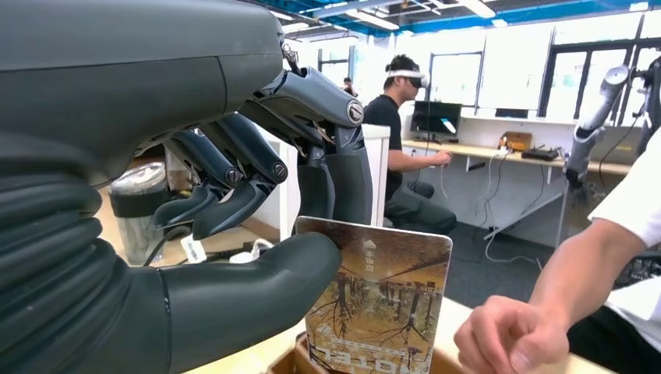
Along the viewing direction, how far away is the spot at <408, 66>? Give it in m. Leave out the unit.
1.8
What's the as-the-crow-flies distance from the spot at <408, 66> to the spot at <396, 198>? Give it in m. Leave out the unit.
0.7
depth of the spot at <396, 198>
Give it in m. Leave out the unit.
1.8
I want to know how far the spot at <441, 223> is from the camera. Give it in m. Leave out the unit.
1.7
